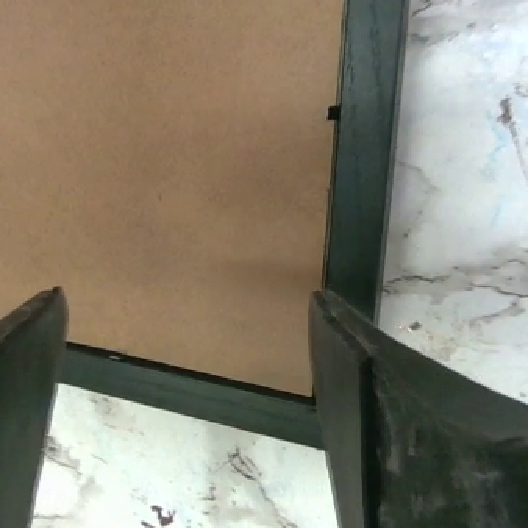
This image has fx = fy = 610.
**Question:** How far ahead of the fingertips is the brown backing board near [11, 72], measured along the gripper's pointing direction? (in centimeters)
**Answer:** Still 10.6 centimeters.

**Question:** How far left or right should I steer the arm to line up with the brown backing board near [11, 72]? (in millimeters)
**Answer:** Close to 67 millimeters to the left.

